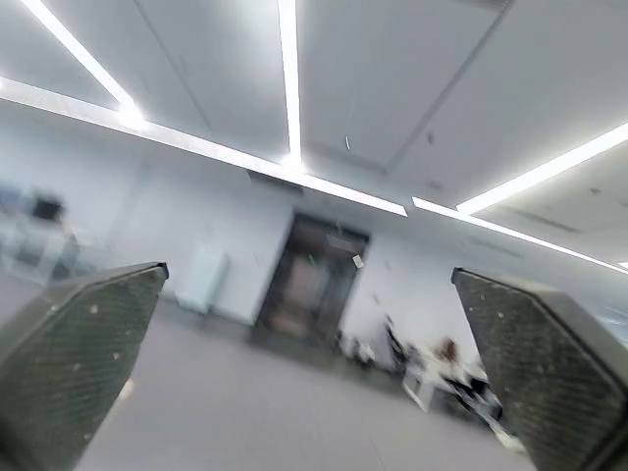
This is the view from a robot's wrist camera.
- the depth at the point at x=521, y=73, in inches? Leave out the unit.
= 72
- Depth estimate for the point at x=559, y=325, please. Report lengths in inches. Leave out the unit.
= 3
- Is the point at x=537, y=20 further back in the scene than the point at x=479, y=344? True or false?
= true
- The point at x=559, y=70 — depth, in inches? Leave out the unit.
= 69
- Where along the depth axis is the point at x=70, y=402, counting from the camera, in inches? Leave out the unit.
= 3
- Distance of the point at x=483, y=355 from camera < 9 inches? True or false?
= true
